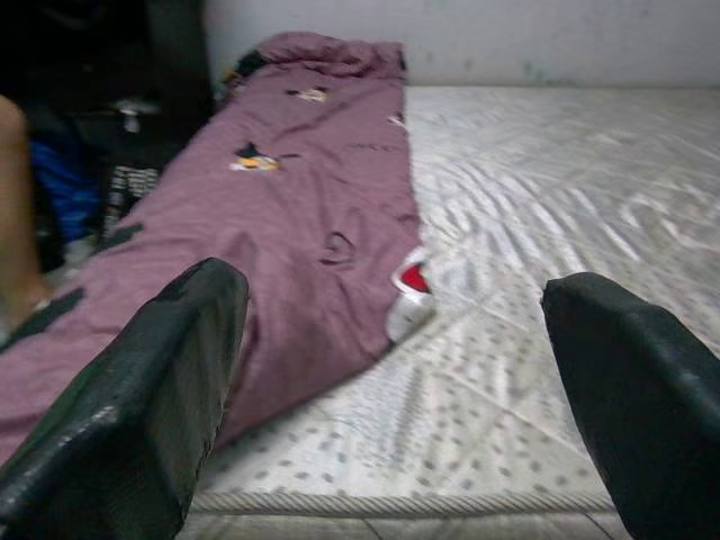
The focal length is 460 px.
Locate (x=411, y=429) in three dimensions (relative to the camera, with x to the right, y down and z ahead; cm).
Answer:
(3.9, 12.5, 34.7)

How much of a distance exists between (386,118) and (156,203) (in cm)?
53.8

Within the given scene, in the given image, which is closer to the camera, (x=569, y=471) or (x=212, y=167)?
(x=569, y=471)

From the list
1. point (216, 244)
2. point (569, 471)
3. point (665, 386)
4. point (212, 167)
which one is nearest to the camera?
point (665, 386)

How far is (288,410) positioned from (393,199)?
38.5cm

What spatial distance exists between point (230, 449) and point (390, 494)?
118 millimetres

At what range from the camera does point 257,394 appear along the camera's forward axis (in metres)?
0.312

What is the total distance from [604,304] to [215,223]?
56.9cm

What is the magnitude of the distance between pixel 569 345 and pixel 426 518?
0.248m

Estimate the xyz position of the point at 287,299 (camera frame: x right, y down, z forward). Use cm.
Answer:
(-5.5, 2.7, 34.4)

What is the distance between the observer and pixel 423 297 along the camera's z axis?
445 mm

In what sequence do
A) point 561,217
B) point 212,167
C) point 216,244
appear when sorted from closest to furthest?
point 216,244, point 561,217, point 212,167

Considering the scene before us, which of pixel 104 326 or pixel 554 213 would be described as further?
pixel 554 213

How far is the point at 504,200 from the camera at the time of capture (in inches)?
27.97

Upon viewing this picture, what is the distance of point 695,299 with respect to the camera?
1.610 ft

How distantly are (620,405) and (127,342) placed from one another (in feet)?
0.250

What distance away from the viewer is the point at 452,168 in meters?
0.835

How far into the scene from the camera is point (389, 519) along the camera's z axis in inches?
11.48

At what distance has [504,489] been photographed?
308 mm

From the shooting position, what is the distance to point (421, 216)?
2.192 feet

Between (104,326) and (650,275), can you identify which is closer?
(104,326)

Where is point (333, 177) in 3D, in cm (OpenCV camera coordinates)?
(-4.3, -14.1, 74.2)

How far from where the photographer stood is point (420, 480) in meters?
0.311
